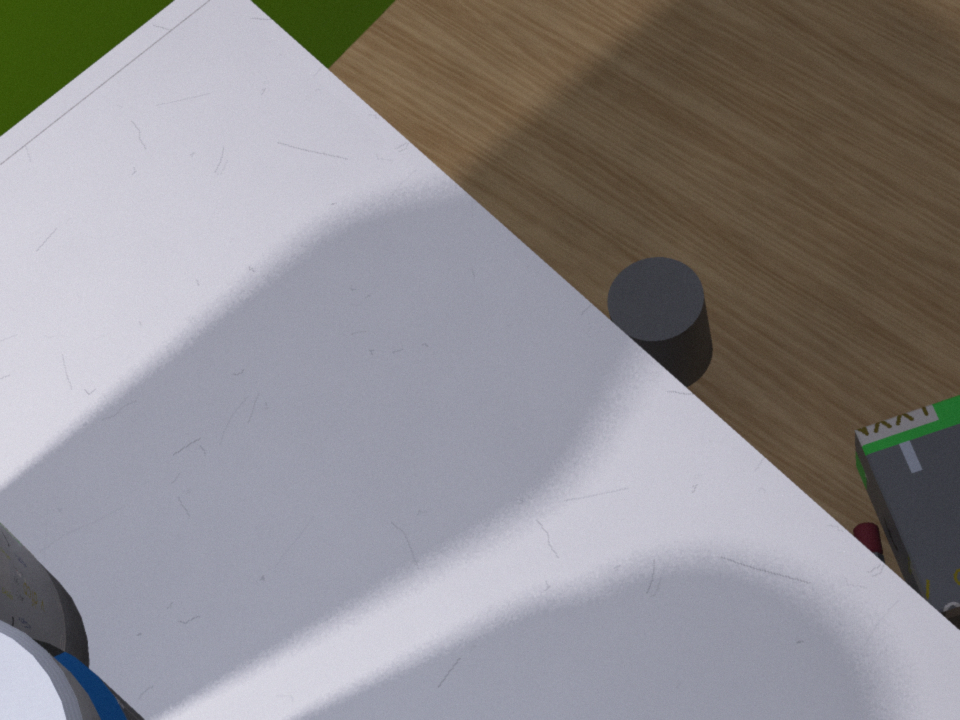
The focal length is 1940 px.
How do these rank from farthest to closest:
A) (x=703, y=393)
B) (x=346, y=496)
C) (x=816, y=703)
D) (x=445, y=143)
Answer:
(x=445, y=143) → (x=703, y=393) → (x=346, y=496) → (x=816, y=703)

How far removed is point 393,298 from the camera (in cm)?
48.0

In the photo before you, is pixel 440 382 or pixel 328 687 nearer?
pixel 328 687

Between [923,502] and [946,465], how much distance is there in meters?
0.016

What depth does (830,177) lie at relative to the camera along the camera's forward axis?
74.9 cm

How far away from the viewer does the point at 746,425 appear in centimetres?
70.6

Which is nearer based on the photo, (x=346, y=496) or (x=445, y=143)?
(x=346, y=496)

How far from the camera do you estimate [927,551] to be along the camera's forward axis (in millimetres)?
639

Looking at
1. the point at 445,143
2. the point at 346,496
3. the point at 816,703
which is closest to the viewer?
the point at 816,703

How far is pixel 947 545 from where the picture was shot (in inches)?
25.13

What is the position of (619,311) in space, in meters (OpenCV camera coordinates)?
(0.050, -0.017, 0.692)

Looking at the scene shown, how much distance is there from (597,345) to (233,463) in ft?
0.302

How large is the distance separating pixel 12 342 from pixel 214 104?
8.4 cm

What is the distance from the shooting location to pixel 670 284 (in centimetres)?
69.4

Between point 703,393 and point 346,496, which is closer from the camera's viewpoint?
point 346,496

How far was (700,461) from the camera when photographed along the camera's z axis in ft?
1.457

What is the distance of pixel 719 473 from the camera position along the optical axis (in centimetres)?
44.2

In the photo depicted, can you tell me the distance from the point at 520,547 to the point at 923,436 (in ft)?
0.848

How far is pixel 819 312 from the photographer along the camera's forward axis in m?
0.722

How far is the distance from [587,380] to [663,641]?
6.8 centimetres

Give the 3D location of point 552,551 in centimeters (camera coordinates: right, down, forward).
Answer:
(1.6, 4.3, 44.0)

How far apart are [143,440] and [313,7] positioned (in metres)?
0.924

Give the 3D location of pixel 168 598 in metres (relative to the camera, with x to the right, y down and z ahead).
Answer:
(-0.073, 0.056, 0.453)
